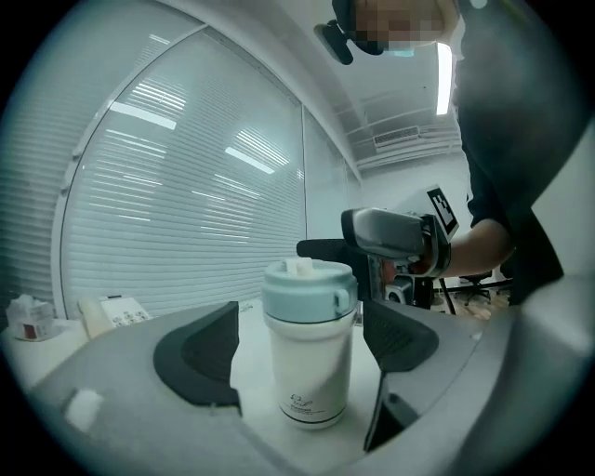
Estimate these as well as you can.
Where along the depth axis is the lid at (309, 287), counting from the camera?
About 90 mm.
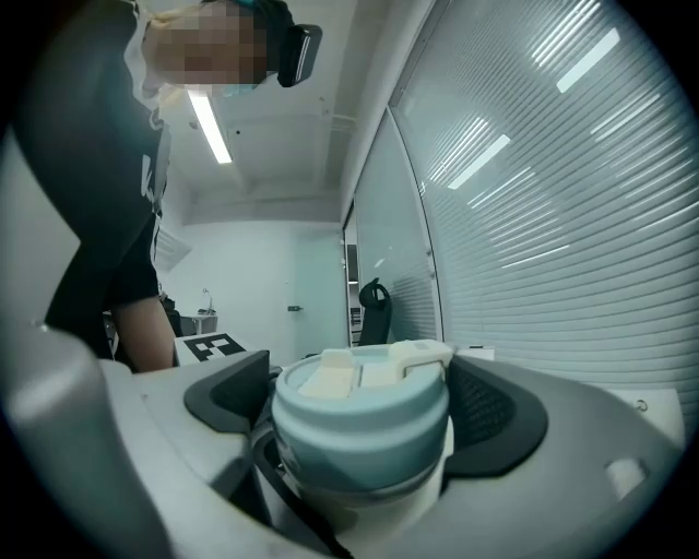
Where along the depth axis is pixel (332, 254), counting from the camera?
About 2673 mm.
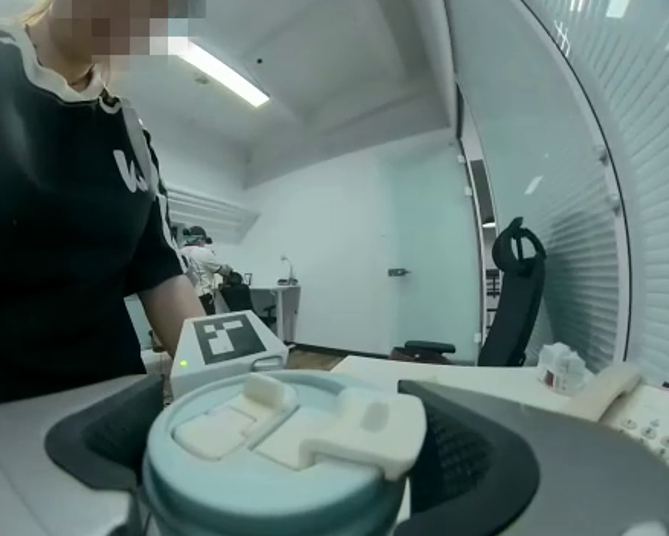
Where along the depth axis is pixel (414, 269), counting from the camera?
About 2417 mm.
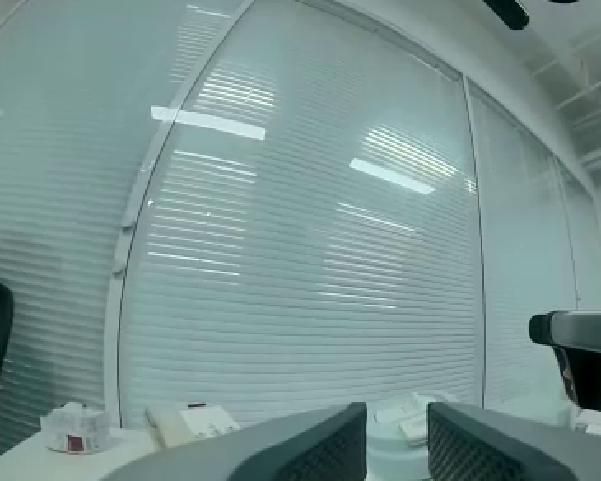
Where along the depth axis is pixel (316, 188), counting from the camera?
About 725 mm.
